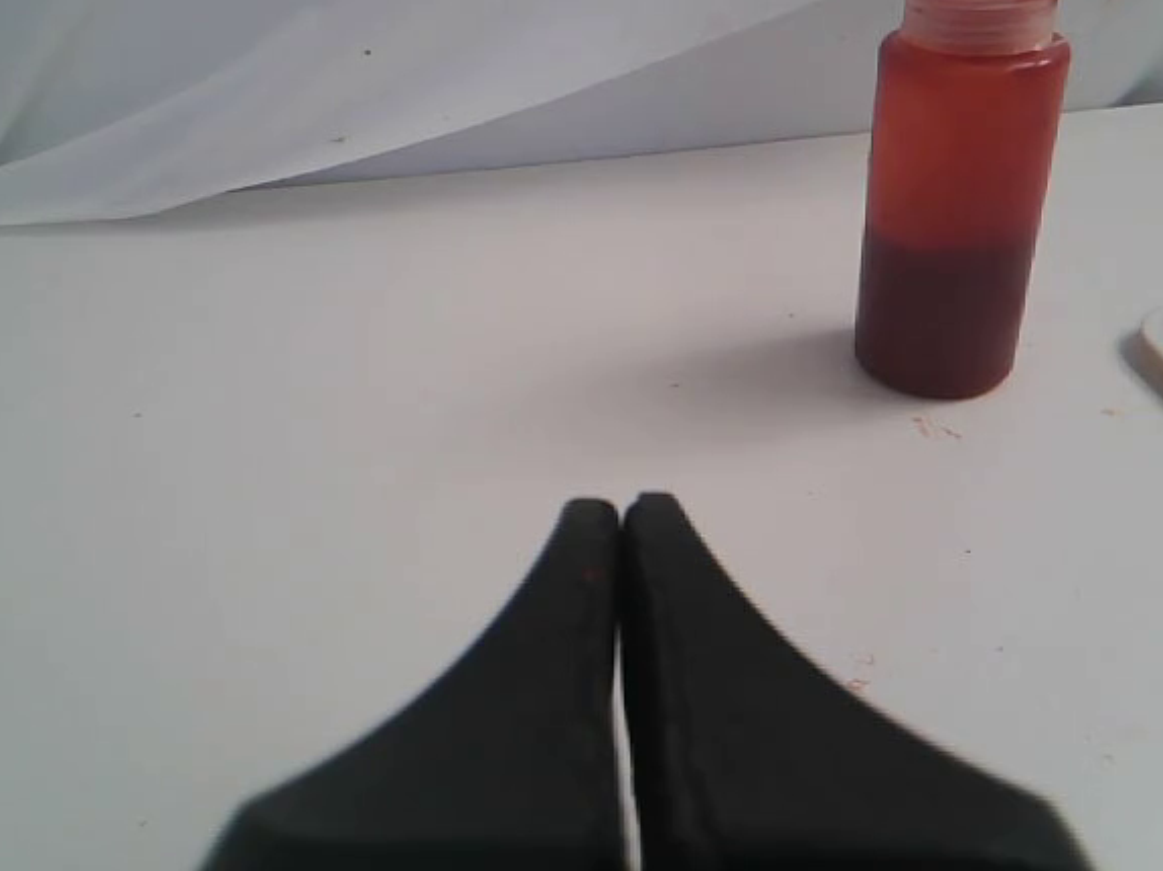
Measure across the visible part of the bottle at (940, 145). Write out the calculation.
Real size ≈ 7.1 cm
Endpoints: (872, 134), (1049, 163)
Apparent size = √((1049 - 872)² + (163 - 134)²) = 179 px
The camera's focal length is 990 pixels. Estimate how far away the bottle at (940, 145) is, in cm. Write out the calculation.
Depth = focal length · real size / apparent size = 990 · 7.1 / 179 = 39.3 cm
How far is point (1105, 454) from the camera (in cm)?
41.5
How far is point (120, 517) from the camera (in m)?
0.42
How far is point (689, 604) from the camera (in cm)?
9.1
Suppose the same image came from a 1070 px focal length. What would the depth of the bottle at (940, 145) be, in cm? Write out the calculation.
Depth = focal length · real size / apparent size = 1070 · 7.1 / 179 = 42.4 cm
